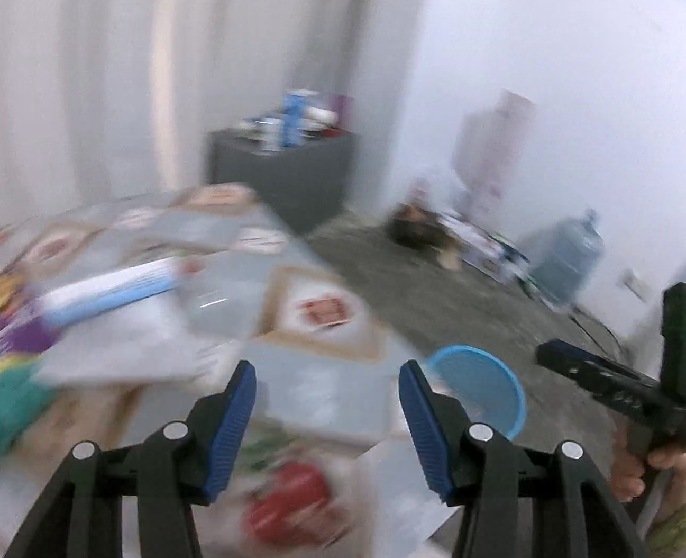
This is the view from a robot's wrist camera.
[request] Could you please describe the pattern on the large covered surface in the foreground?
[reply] tan-bordered squares with reddish centres
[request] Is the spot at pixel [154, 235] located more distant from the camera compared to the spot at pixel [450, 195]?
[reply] no
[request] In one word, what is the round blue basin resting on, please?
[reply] floor
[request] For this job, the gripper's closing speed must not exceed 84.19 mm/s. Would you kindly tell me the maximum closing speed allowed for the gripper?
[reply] 84.19 mm/s
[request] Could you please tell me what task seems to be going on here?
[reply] handling or tidying items with grippers
